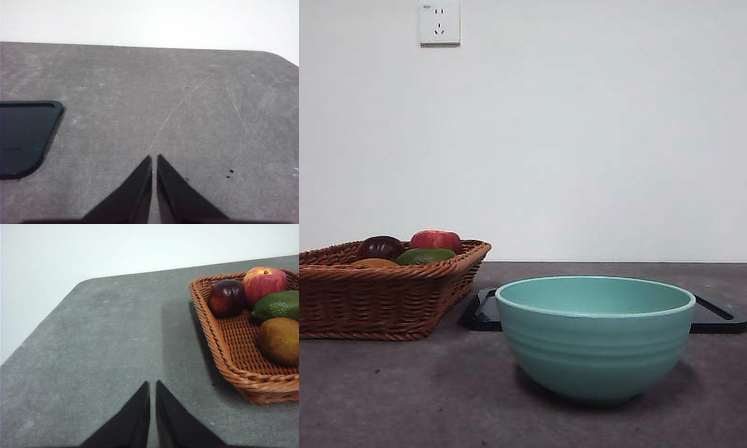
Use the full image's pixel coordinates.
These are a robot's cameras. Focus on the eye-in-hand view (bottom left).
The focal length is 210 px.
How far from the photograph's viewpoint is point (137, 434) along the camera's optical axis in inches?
3.19

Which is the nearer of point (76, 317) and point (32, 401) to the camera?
point (32, 401)

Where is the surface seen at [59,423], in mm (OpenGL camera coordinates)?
(-109, -102, -249)

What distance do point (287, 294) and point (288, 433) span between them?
204 mm

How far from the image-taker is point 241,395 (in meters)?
0.25

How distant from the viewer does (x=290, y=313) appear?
303 mm

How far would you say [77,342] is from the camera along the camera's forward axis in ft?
1.29

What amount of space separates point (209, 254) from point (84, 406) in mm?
602

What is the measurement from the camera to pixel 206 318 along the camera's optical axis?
29.6 centimetres

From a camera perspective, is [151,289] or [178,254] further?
[178,254]

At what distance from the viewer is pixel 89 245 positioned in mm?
672

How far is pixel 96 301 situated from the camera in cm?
55.6

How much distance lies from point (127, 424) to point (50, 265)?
759 millimetres

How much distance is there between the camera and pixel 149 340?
0.37m

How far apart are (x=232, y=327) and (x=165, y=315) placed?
0.14 meters

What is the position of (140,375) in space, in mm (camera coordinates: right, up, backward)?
(-18, -56, -298)

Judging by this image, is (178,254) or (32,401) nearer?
(32,401)

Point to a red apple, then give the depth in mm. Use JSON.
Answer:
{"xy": [264, 282], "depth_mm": 344}
